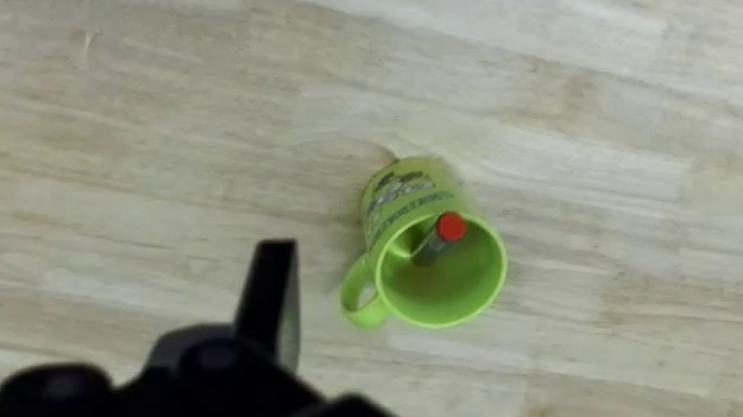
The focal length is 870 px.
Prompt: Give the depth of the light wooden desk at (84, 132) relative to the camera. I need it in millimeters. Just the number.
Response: 589

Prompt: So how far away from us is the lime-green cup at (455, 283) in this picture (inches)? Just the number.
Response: 23.4

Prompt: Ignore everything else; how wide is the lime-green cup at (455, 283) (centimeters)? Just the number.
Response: 8.9

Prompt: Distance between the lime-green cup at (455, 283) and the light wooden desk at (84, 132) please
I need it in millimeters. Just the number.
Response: 271

